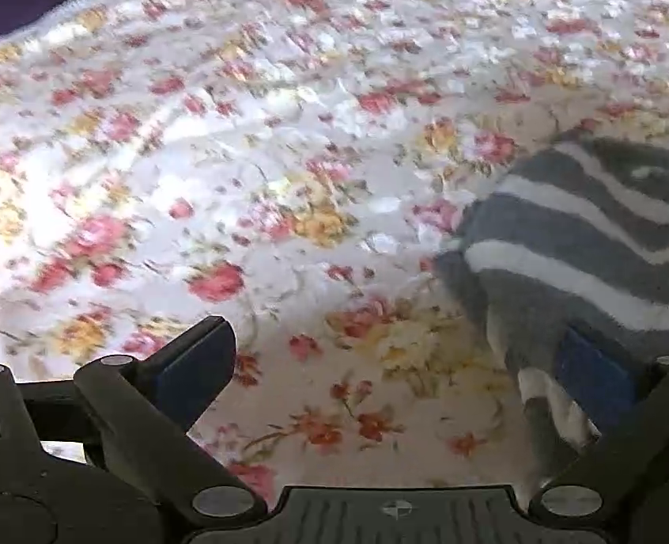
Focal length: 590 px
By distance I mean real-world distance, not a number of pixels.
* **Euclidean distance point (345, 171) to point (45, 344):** 0.167 metres
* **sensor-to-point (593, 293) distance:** 0.161 metres
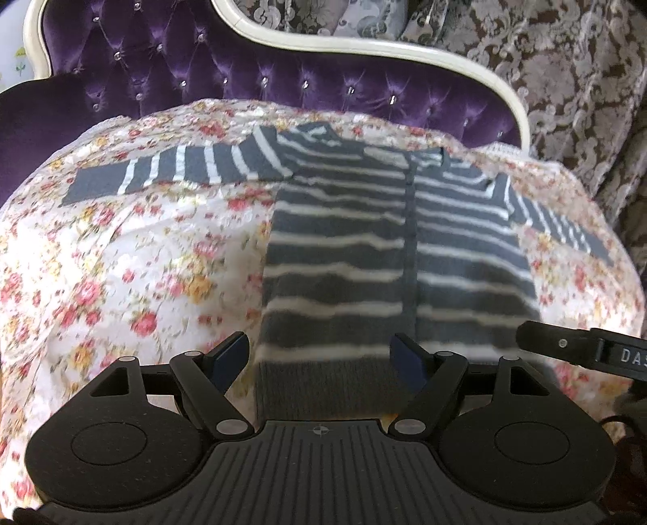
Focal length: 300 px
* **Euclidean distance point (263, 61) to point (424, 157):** 0.399 metres
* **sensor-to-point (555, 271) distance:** 0.335 metres
